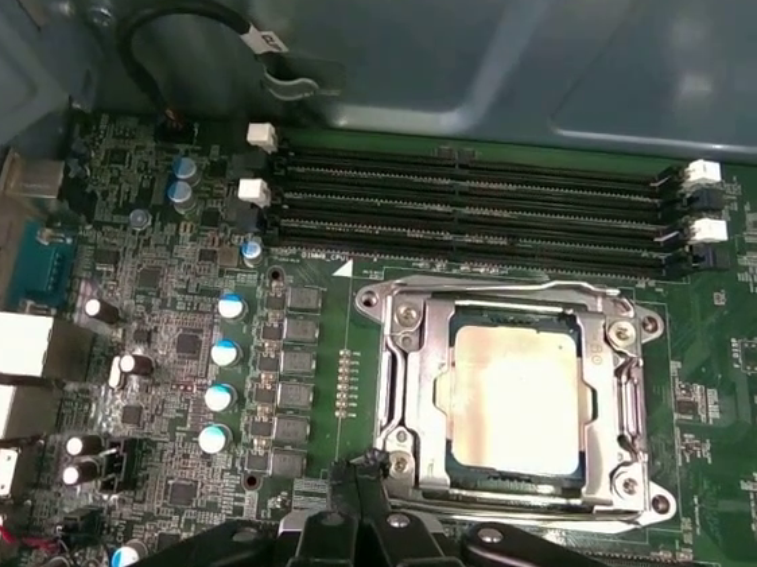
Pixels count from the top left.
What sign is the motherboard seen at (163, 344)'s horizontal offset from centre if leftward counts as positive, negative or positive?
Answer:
Positive.
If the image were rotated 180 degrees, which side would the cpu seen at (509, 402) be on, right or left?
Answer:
Left.
